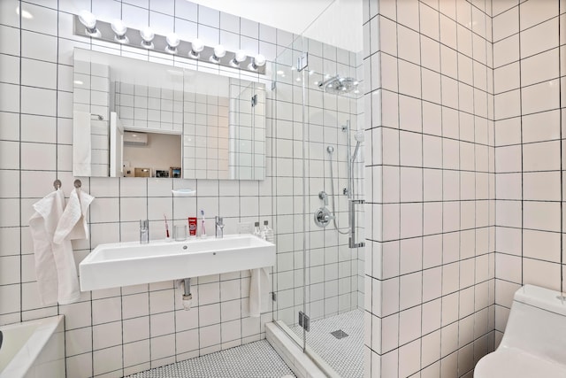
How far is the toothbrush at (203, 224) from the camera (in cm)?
186.9
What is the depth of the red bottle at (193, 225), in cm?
182.0
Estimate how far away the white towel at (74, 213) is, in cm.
149.5
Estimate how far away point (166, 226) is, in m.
1.776
